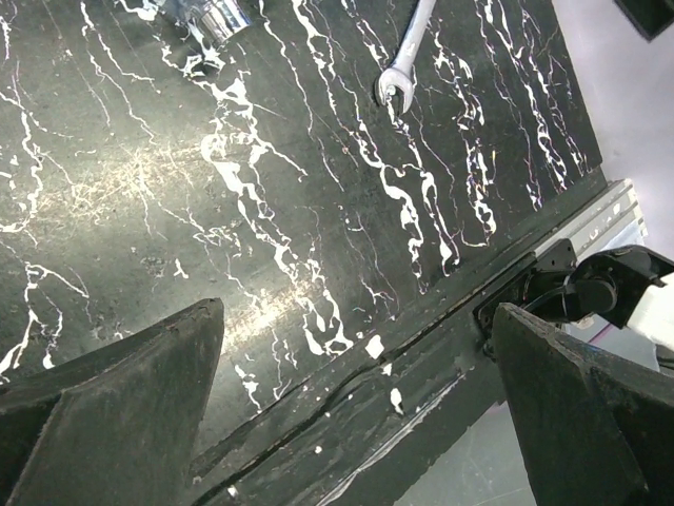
1. How far should you strafe to line up with the wrench at [395, 79]?
A: 3.4 centimetres left
B: 3.4 centimetres right
B
2. What's the along-axis gap between the gripper tips and the wrench at [395, 79]?
A: 16.0 centimetres
B: 34.3 centimetres
B
